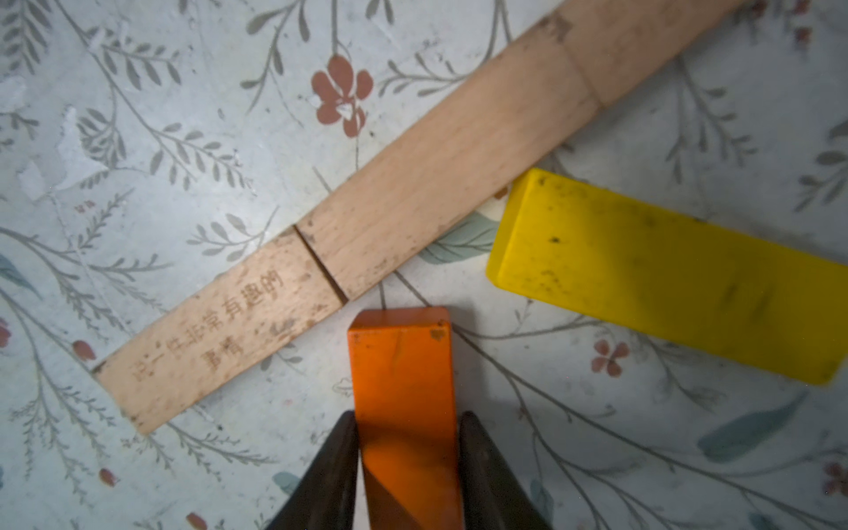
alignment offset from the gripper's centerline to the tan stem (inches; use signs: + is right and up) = (0.0, 2.8)
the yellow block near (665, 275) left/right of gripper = right
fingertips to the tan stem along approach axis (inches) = 0.5
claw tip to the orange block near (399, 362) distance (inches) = 1.1
